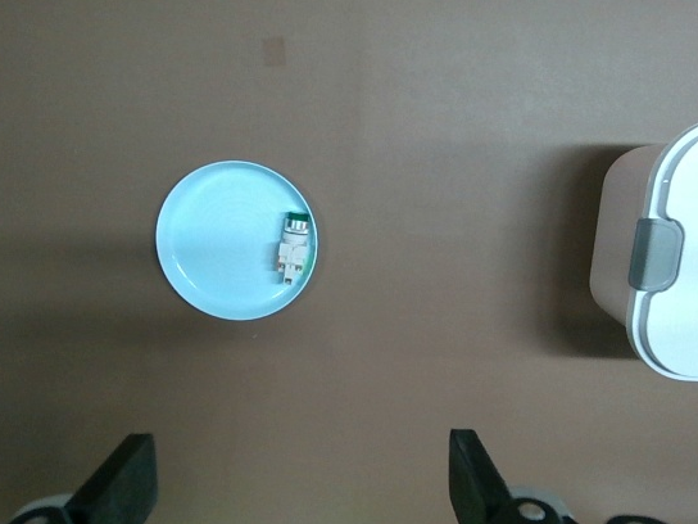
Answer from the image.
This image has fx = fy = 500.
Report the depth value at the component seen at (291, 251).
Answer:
21.6in
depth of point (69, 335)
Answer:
23.6in
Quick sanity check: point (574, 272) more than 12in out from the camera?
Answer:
yes
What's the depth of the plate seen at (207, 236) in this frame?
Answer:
22.7in
